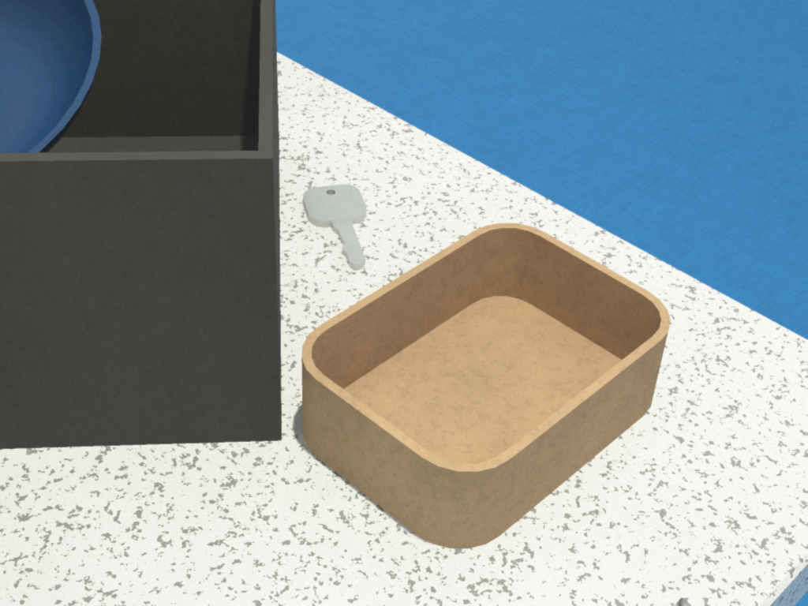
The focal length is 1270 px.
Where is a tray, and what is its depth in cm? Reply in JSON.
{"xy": [480, 380], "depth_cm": 47.4}
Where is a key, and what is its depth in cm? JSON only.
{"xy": [338, 215], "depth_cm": 55.0}
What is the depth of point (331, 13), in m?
2.400
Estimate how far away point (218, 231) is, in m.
0.389
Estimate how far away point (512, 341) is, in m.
0.492
